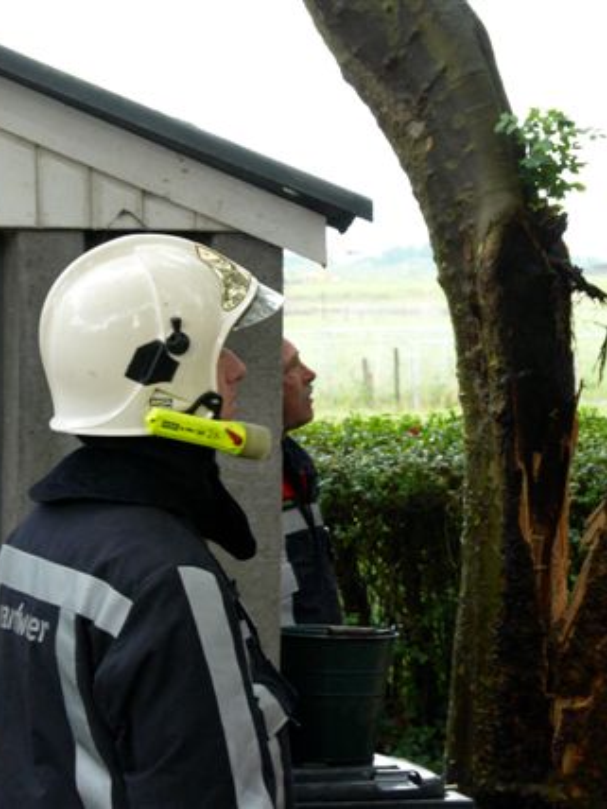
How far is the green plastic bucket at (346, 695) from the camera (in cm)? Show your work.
Opposite edges: (339, 625), (339, 766)
Actual size ≈ 32.7 cm
Apparent size = 766 - 625 = 141 px
Focal length ≈ 2040 px
Depth = focal length · actual size / apparent size = 2040 · 32.7 / 141 = 473.1 cm
